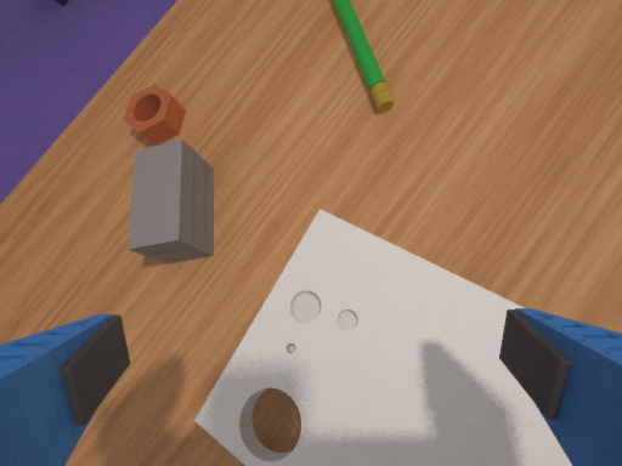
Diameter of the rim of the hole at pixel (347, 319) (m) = 0.010 meters
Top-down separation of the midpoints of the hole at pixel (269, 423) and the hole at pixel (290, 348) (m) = 0.033 meters
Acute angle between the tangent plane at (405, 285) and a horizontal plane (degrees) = 0 deg
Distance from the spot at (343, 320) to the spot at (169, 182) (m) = 0.114 meters
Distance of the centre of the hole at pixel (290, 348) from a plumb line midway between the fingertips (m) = 0.030 meters
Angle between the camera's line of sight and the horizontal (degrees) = 67 deg
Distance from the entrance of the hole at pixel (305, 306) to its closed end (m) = 0.005 meters
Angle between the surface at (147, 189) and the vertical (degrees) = 90 deg
